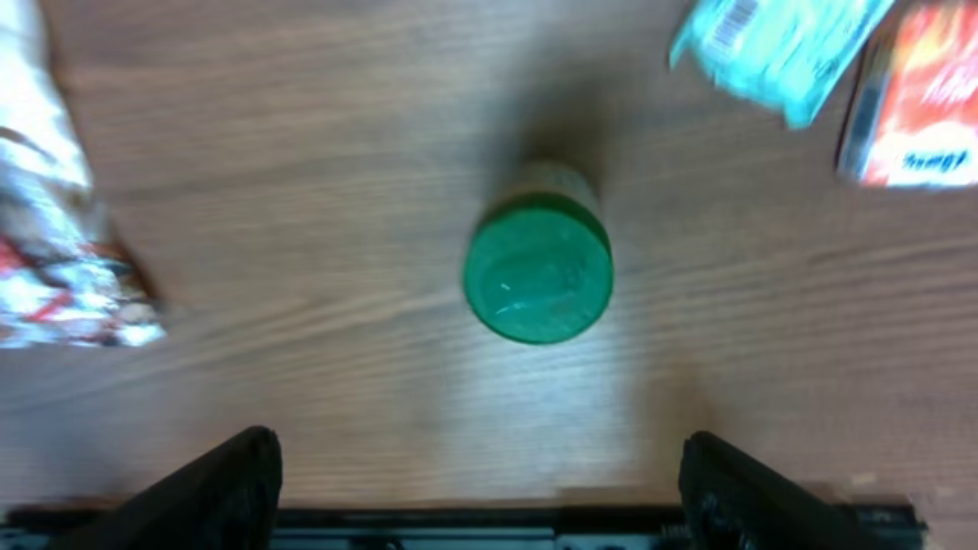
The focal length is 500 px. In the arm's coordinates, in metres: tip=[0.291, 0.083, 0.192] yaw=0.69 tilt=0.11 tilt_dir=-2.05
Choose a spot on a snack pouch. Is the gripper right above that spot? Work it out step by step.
Snack pouch: pixel (911, 135)
Going straight down, the gripper lands at: (514, 229)
Offset right in the picture ≈ 0.175 m
Offset up in the picture ≈ 0.030 m
Picture right, in the arm's axes = (cos(yaw), sin(yaw)) = (cos(0.69), sin(0.69)) = (0.771, 0.637)
Picture up, in the arm's axes = (-sin(yaw), cos(yaw)) = (-0.637, 0.771)
Move = offset right * picture right + offset up * picture up = 0.175 * (0.771, 0.637) + 0.030 * (-0.637, 0.771) = (0.116, 0.135) m
Target = tip + move = (0.291, 0.083) + (0.116, 0.135) = (0.407, 0.218) m
Length of the move = sqrt(0.116^2 + 0.135^2) = 0.178 m
Lined up (within 0.02 m)? 0.178 >= 0.02, so no
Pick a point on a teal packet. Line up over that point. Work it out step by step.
Teal packet: pixel (775, 46)
Going straight down, the gripper lands at: (514, 229)
Offset right in the picture ≈ 0.110 m
Offset up in the picture ≈ 0.065 m
Picture right, in the arm's axes = (cos(yaw), sin(yaw)) = (cos(0.69), sin(0.69)) = (0.771, 0.637)
Picture up, in the arm's axes = (-sin(yaw), cos(yaw)) = (-0.637, 0.771)
Move = offset right * picture right + offset up * picture up = 0.110 * (0.771, 0.637) + 0.065 * (-0.637, 0.771) = (0.043, 0.120) m
Target = tip + move = (0.291, 0.083) + (0.043, 0.120) = (0.334, 0.203) m
Length of the move = sqrt(0.043^2 + 0.120^2) = 0.127 m
Already lined up (within 0.02 m)? 0.127 >= 0.02, so no
